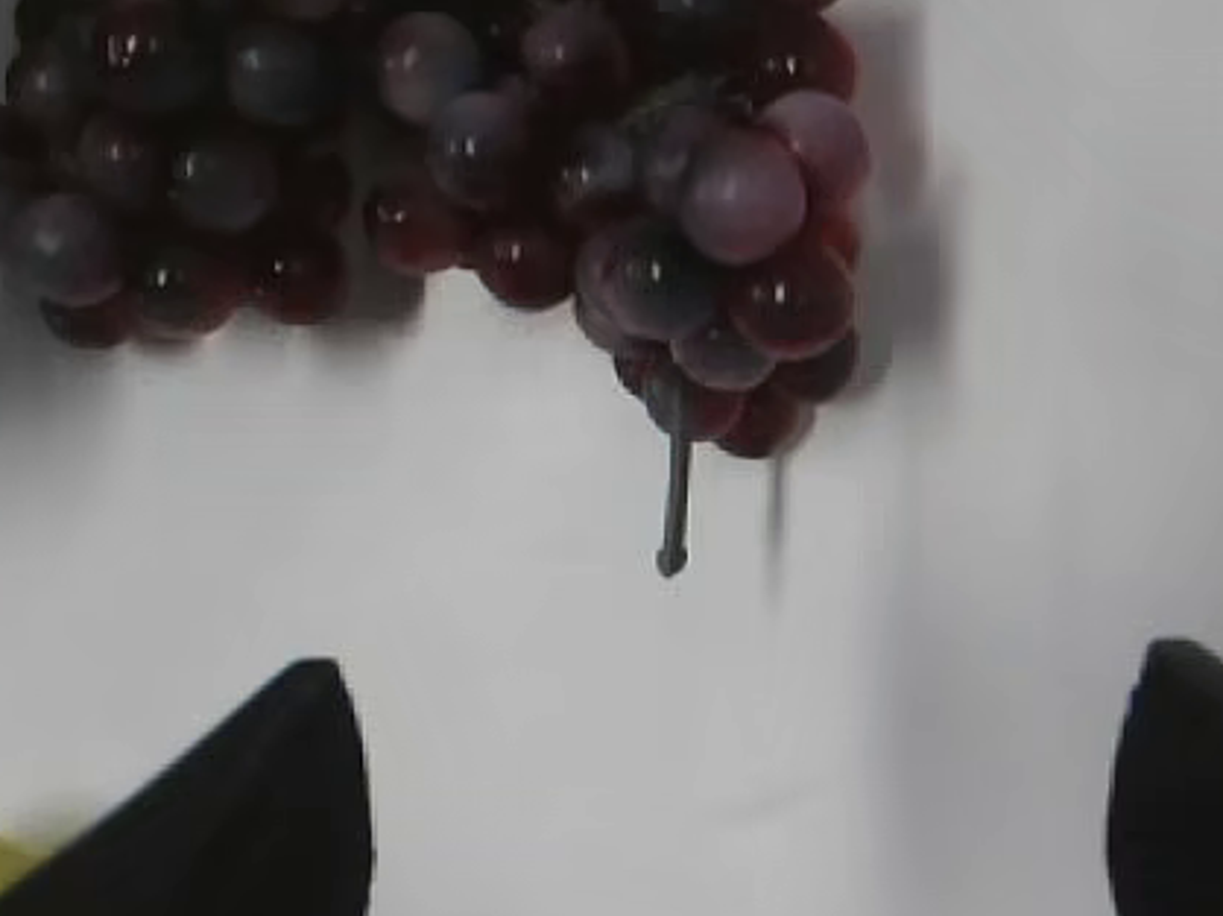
(1) Estimate the grape at x=419, y=103's real width, not how big it looks in the image.
Solution: The breadth of the grape at x=419, y=103 is about 1.7 cm.
(2) From where this photo was taken, how far away is the grape at x=419, y=103?
Solution: The distance between the lens and the grape at x=419, y=103 is 22.9 cm.
